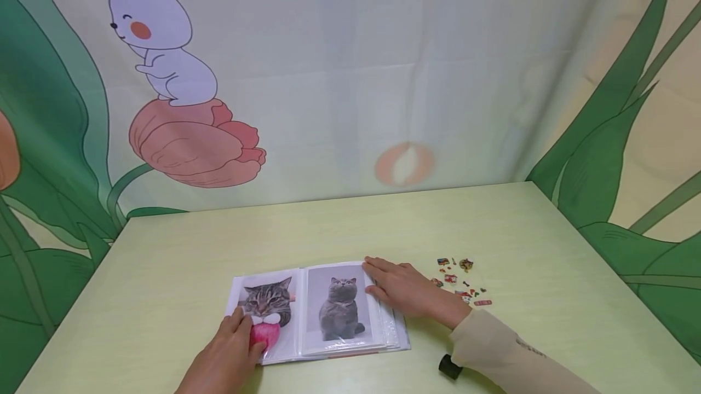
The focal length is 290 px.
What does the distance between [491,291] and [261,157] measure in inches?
20.84

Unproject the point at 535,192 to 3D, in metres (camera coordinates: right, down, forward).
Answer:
(0.451, -0.007, 0.744)

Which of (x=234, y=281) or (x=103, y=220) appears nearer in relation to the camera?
(x=234, y=281)

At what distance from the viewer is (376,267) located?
1.725 feet

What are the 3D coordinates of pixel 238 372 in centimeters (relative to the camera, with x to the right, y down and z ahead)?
(-14.8, 24.6, 36.4)

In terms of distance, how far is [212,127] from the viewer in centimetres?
53.8

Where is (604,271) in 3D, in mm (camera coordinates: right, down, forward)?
(473, 163, 563)

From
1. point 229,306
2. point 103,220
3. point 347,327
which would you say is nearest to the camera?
point 347,327

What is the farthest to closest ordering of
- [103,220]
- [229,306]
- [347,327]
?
[103,220]
[229,306]
[347,327]

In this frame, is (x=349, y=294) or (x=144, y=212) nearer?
(x=349, y=294)

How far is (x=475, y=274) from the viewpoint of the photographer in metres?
0.56

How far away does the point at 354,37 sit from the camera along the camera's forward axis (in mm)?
469

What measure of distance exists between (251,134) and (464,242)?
0.50m

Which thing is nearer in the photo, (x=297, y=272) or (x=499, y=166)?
(x=297, y=272)

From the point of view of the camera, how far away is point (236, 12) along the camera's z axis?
413mm

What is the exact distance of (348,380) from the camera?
42.4 centimetres

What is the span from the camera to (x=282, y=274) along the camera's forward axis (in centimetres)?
54.7

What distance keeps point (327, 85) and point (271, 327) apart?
468 millimetres

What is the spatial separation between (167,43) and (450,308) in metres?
0.59

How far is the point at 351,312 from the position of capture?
48.2 cm

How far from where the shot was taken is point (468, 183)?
0.74 meters

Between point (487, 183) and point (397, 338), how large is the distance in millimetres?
484

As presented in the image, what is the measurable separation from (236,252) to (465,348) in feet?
1.53
